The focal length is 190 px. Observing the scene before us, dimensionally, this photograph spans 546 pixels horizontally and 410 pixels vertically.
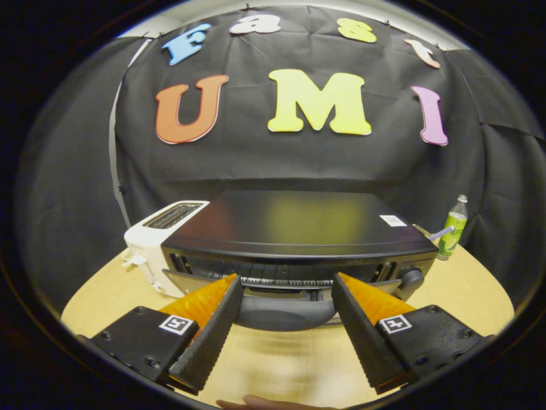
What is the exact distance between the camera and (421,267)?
0.487 ft

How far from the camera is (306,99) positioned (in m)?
0.508

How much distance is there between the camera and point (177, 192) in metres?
0.609

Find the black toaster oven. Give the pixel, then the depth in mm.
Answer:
(294,228), 211 mm

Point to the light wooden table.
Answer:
(476, 295)

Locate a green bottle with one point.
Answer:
(453, 236)

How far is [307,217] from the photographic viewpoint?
24.1 cm

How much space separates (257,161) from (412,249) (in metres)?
0.497

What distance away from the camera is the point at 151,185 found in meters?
0.614

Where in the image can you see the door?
(285,313)

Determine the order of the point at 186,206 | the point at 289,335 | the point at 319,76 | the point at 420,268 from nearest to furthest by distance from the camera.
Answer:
the point at 420,268 → the point at 289,335 → the point at 186,206 → the point at 319,76

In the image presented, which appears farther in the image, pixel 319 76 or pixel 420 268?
pixel 319 76

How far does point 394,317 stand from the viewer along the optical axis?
5.9cm

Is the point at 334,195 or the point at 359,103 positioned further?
the point at 359,103

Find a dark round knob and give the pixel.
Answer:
[411,279]

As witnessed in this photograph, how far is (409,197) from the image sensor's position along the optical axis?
21.26 inches

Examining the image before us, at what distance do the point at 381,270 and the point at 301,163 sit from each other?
44.5cm

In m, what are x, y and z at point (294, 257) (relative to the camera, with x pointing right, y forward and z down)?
(0.019, 0.158, 0.053)

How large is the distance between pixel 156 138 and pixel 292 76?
553 millimetres

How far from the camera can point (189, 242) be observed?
18.2 cm

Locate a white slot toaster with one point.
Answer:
(158,245)

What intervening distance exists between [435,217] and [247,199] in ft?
2.464

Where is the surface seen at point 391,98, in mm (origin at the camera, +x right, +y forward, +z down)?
(414, 461, -452)
